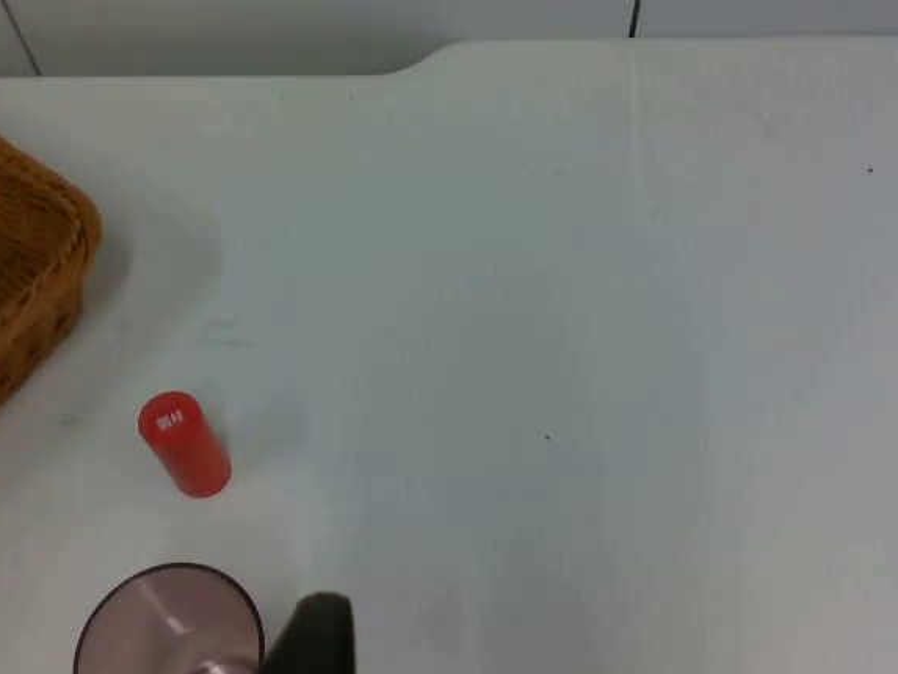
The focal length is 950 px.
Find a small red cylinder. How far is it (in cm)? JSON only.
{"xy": [185, 444], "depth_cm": 43.6}
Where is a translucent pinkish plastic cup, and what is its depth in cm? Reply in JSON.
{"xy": [170, 660], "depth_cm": 42.0}
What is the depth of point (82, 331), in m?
0.540
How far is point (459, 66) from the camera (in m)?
0.625
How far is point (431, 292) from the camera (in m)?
0.538
